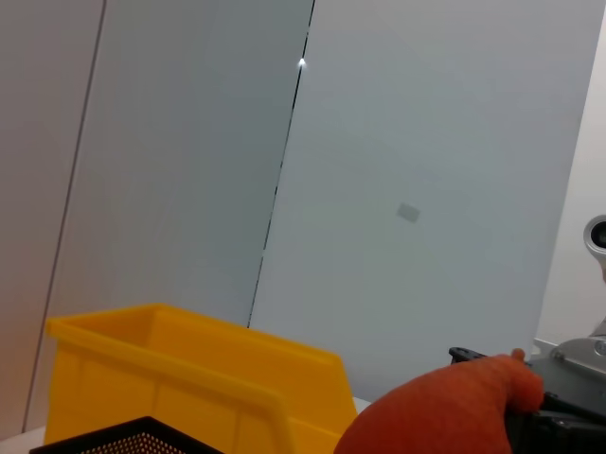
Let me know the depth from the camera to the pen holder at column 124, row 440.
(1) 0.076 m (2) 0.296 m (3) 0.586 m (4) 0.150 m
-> 2
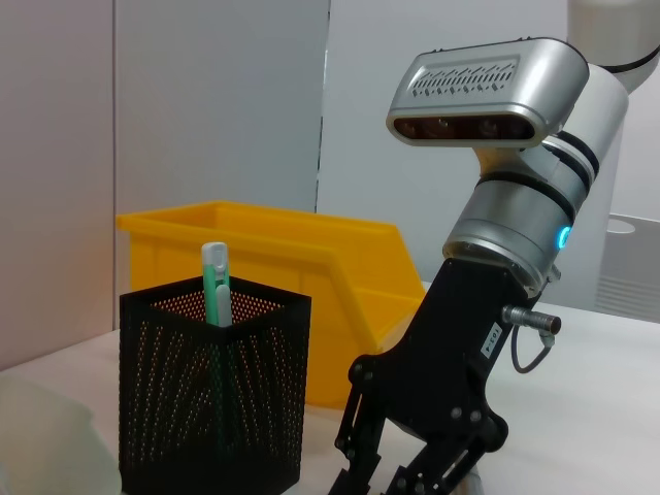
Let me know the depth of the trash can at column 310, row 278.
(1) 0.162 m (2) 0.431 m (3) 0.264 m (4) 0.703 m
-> 2
